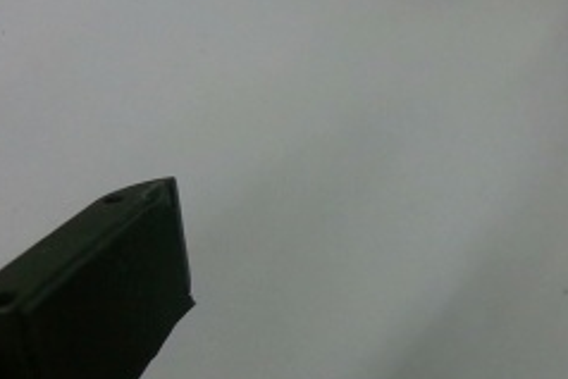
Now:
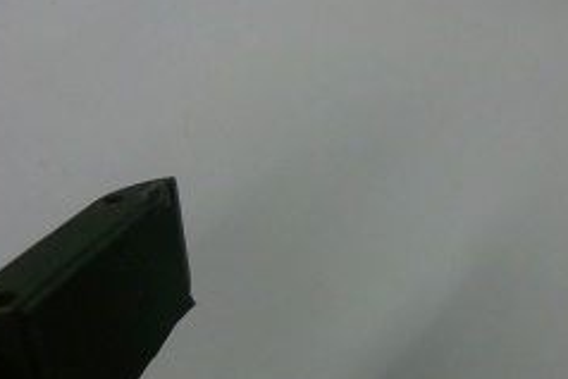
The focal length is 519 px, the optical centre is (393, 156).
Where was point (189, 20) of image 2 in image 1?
[145, 40]
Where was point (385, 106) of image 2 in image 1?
[336, 121]
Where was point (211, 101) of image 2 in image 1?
[164, 122]
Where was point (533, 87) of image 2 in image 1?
[483, 96]
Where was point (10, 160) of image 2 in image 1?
out of view
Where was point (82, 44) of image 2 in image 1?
[38, 68]
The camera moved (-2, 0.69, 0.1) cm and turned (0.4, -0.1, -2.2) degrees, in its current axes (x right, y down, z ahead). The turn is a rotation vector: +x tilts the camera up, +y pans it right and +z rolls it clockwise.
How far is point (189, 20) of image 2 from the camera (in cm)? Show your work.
Match in image 1: (145, 40)
Lens distortion: small
Without the rotation = (145, 40) rotated by (-0.4, 0.1, 2.2) degrees = (151, 35)
Parallax in x = 151 - 189 = -38 px
Pixels from centre = 151 - 393 = -242 px
Depth = (focal length * move right - pixels from centre * move ahead) / parallax = (519 * (-2) - (-242) * 0.1) / (-38) = (-1038 - (-24.2)) / (-38) = -1013.8 / (-38) = 26.7 cm
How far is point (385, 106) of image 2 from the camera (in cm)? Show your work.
Match in image 1: (336, 121)
Lens distortion: small
Without the rotation = (336, 121) rotated by (-0.4, 0.1, 2.2) degrees = (338, 123)
Parallax in x = 338 - 385 = -47 px
Pixels from centre = 338 - 393 = -55 px
Depth = (focal length * move right - pixels from centre * move ahead) / parallax = (519 * (-2) - (-55) * 0.1) / (-47) = (-1038 - (-5.5)) / (-47) = -1032.5 / (-47) = 22.0 cm
